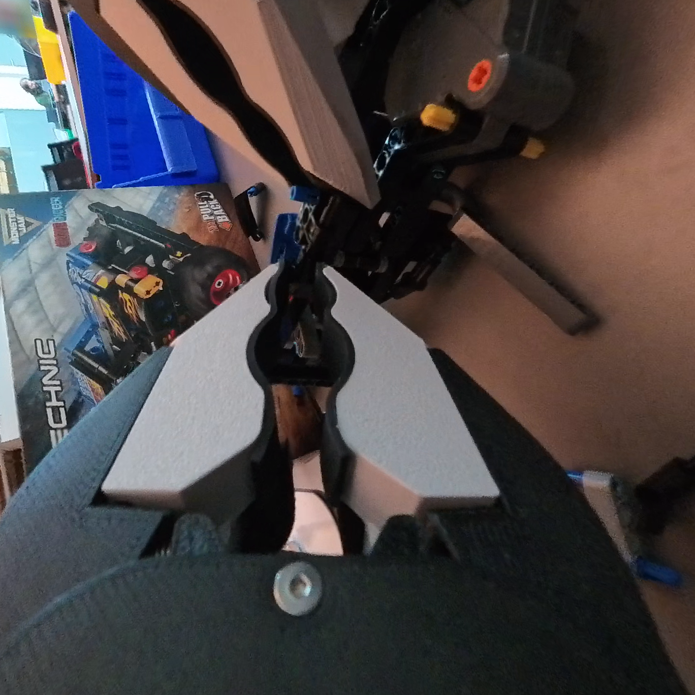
depth of the point at column 479, row 283 (cm): 16
depth of the point at column 348, row 31 (cm): 10
depth of the point at column 165, row 592 (cm): 5
depth of the point at column 66, row 391 (cm): 24
depth of the point at column 220, row 252 (cm): 33
depth of the point at column 466, row 464 (cm): 7
estimated depth of the point at column 272, row 521 (cm): 24
the point at column 66, row 391 / the point at column 479, row 283 distance (cm): 25
